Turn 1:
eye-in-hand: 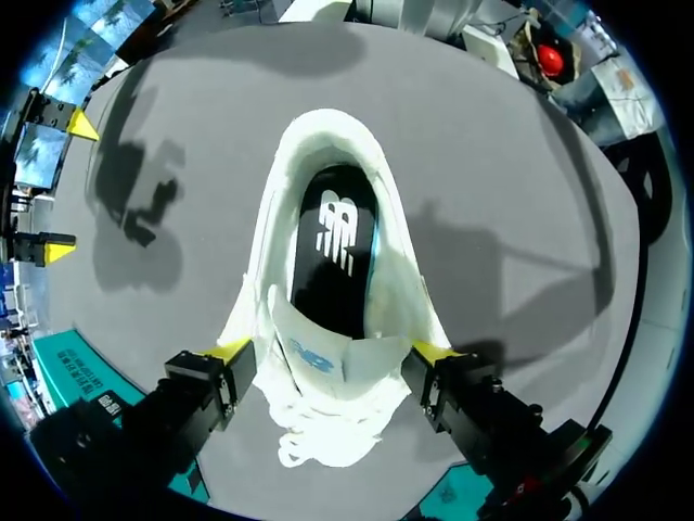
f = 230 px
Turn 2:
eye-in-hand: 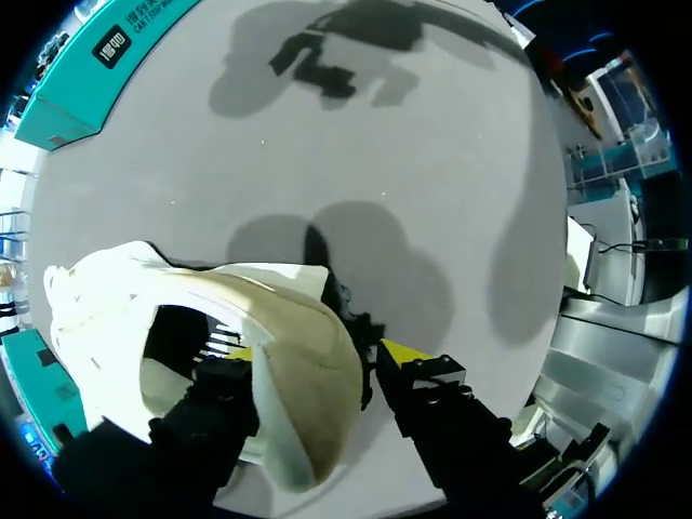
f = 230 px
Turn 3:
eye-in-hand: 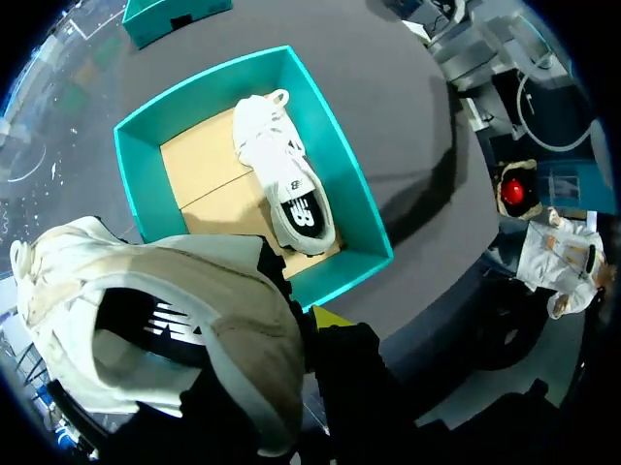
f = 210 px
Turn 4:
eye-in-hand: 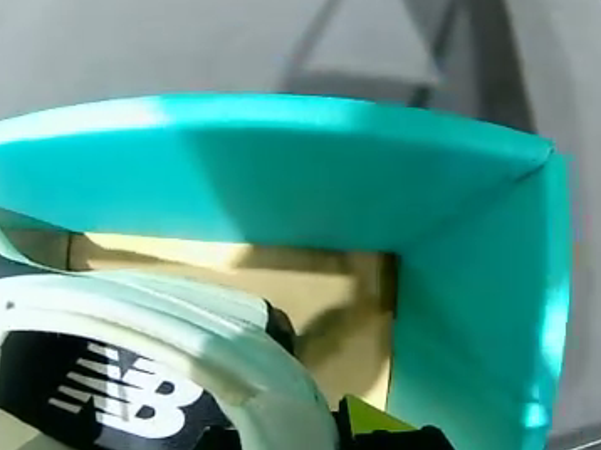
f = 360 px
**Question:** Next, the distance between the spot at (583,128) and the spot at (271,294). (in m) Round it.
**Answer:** Approximately 0.29 m.

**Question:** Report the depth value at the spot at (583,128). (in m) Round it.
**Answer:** 0.22 m.

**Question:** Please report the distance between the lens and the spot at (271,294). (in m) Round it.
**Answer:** Estimated at 0.20 m.

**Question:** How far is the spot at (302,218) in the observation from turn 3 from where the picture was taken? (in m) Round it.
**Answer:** It's roughly 0.33 m from the lens.

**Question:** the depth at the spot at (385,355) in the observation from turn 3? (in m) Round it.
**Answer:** Looks like 1.39 m.

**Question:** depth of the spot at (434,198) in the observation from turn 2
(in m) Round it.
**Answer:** 0.16 m from the camera.

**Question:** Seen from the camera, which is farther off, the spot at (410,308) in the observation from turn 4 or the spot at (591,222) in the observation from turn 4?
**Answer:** I think the spot at (591,222) in the observation from turn 4.

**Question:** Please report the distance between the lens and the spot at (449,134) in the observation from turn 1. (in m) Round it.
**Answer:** Around 0.20 m.

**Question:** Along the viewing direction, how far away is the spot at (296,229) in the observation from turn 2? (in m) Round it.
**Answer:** About 0.16 m from the camera.

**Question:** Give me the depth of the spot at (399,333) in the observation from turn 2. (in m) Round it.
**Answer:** The spot at (399,333) in the observation from turn 2 sits about 0.16 m away.

